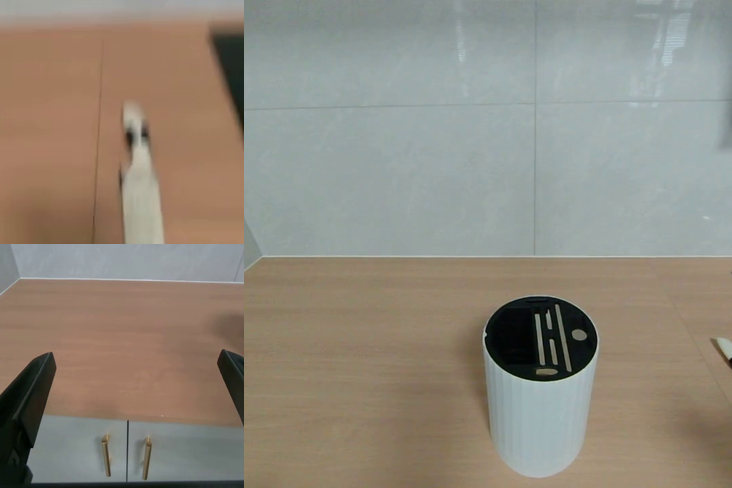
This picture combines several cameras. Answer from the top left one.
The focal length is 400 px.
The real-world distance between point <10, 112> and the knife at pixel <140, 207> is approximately 26.6 cm.
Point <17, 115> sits 59.6 cm from the camera.
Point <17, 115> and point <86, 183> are 17.2 cm apart.
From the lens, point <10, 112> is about 60.3 cm away.
